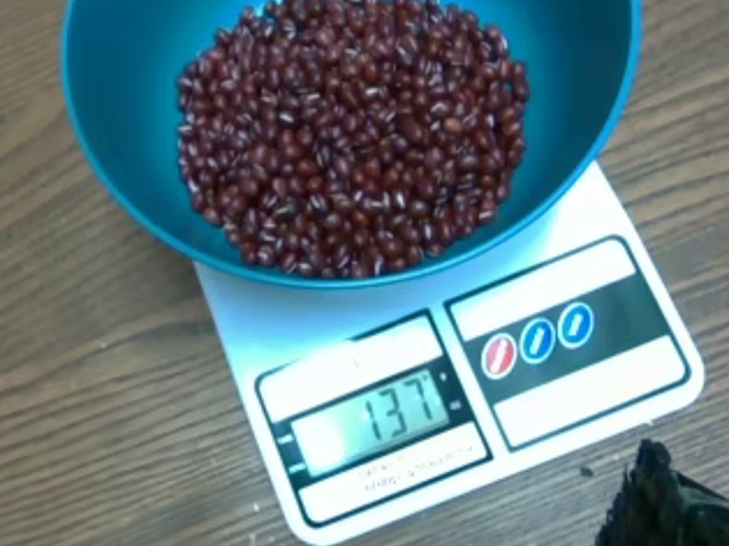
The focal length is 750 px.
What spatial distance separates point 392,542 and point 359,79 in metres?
0.163

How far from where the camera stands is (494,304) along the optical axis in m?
0.276

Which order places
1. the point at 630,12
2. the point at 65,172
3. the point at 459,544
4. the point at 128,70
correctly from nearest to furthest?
the point at 630,12 < the point at 128,70 < the point at 459,544 < the point at 65,172

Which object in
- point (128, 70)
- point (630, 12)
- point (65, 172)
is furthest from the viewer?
point (65, 172)

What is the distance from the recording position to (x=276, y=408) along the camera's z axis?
0.882 ft

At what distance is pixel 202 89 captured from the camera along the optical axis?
0.891 feet

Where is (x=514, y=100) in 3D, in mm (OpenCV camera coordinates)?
(51, -60, 266)

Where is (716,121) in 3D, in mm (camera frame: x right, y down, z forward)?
(138, -61, 315)

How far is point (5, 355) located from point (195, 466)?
93mm

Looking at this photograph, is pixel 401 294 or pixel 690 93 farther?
pixel 690 93

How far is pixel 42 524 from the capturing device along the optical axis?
27.7 centimetres

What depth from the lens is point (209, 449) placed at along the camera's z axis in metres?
0.284

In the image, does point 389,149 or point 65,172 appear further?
point 65,172

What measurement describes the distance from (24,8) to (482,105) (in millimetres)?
231

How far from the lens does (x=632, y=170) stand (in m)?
0.310

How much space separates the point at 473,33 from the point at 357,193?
0.075 m

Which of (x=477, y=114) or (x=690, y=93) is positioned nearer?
(x=477, y=114)

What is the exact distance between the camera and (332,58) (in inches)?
10.50

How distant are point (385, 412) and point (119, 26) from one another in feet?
0.531

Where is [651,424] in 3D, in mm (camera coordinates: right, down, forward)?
(100, 53, 283)

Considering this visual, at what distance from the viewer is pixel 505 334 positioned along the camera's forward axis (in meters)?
0.274

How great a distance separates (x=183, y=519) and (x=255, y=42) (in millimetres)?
181

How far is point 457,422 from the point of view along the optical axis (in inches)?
10.59
